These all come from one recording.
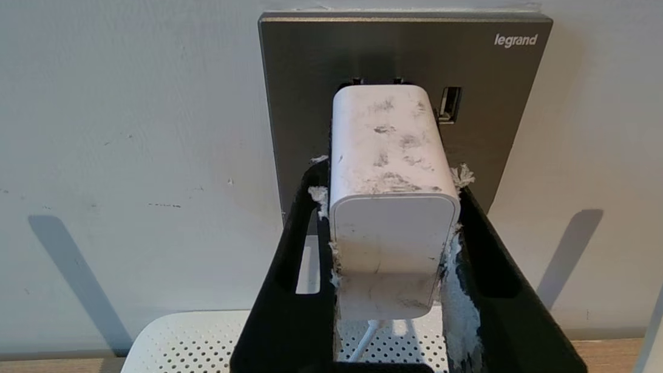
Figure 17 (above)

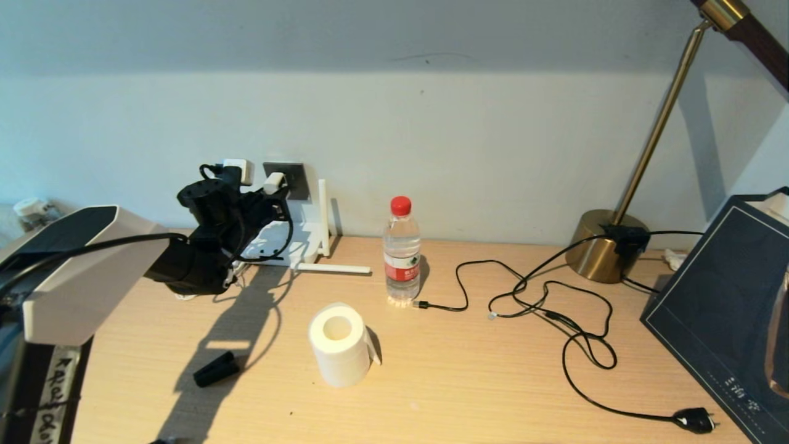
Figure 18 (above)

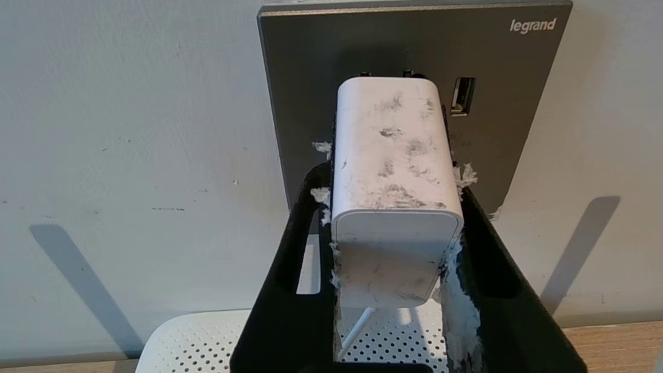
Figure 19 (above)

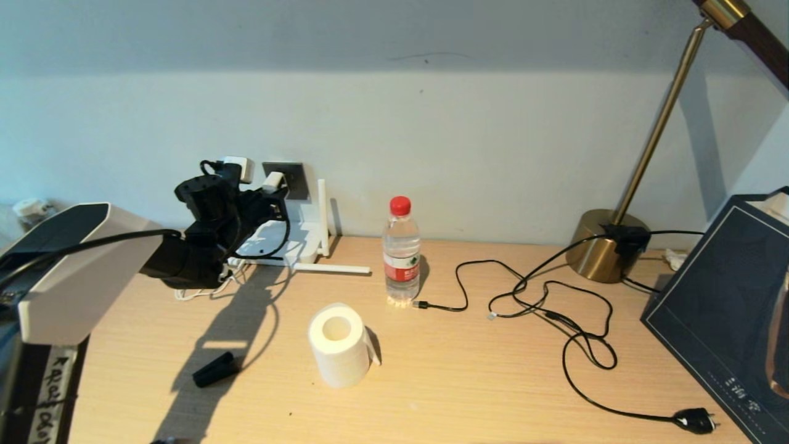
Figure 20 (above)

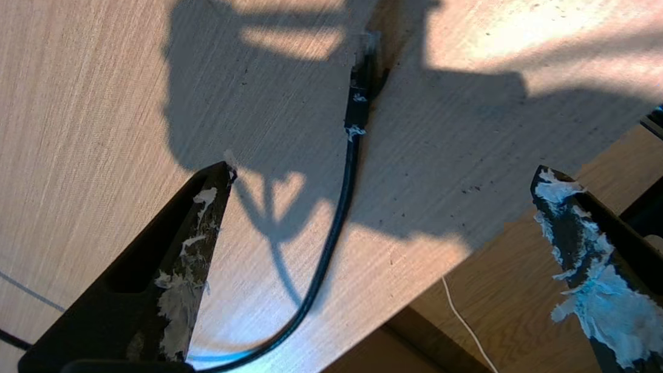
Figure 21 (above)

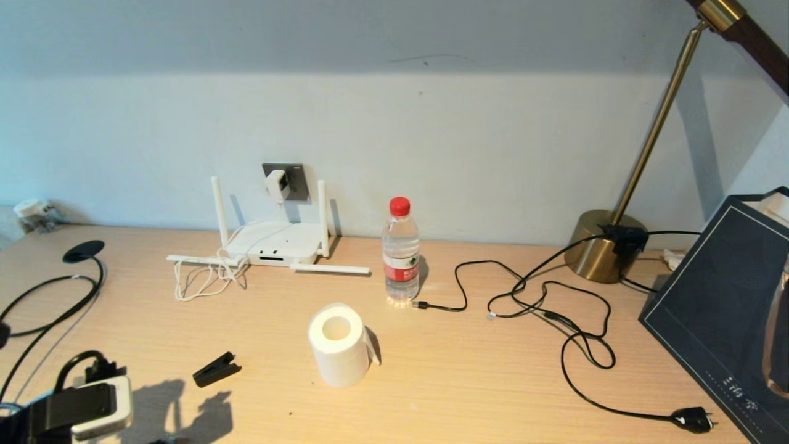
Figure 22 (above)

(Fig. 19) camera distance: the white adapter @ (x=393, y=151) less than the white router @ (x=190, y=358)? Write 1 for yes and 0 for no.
1
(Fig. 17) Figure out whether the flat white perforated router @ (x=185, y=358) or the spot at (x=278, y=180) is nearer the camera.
The spot at (x=278, y=180).
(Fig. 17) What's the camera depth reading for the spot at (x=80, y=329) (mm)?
Roughly 222 millimetres.
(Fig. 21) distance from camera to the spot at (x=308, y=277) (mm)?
Roughly 253 millimetres.
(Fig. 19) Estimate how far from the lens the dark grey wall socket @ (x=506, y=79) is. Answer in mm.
Roughly 113 millimetres.
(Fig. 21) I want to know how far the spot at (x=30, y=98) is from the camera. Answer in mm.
Roughly 251 millimetres.
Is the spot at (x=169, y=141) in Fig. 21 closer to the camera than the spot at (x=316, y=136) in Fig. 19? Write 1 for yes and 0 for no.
0
